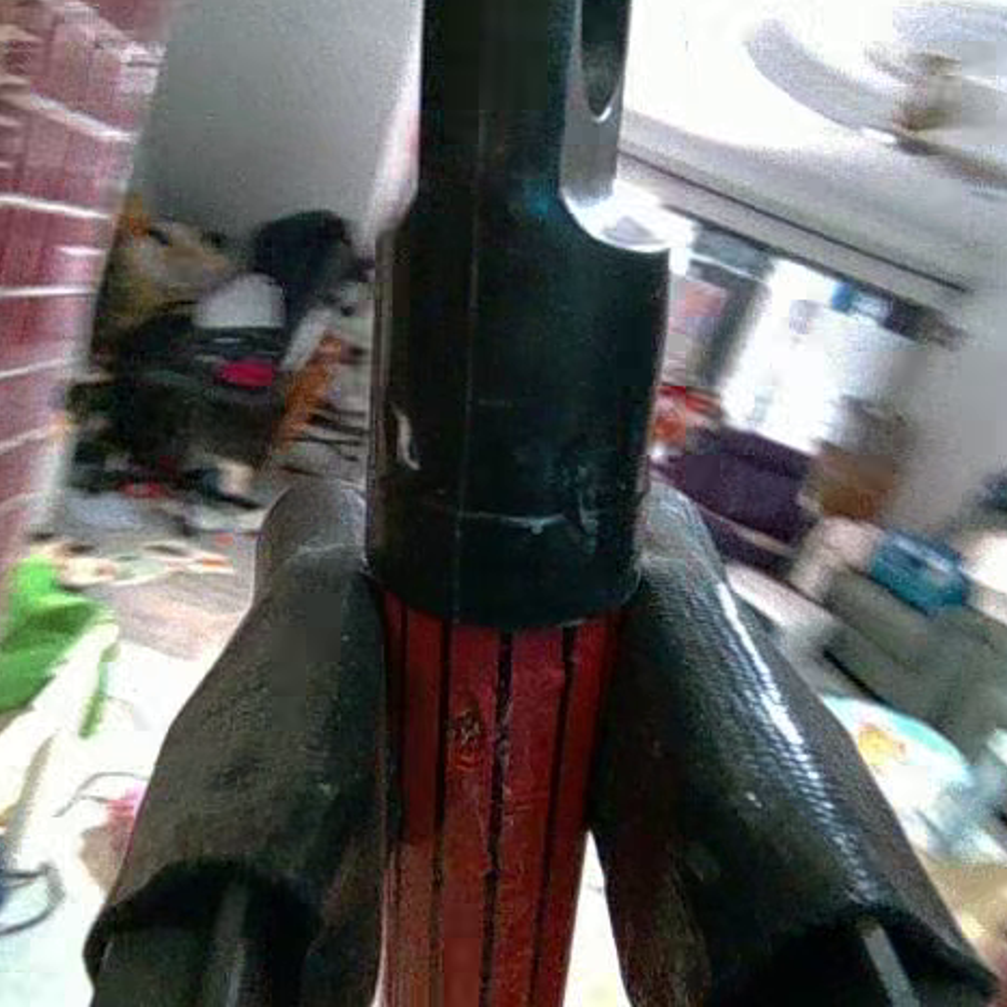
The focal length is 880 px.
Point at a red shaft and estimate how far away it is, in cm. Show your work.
Pixel: (492, 710)
Endpoints: (401, 801), (586, 802)
Apparent span = sqrt((586 - 401)^2 + (802 - 801)^2) = 185 px
Physical span ≈ 1.6 cm
Depth = focal length * physical span / apparent span = 880 * 1.6 / 185 = 7.6 cm
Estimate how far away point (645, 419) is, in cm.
6.3
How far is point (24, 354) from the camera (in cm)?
47.1
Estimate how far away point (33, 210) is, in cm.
42.1
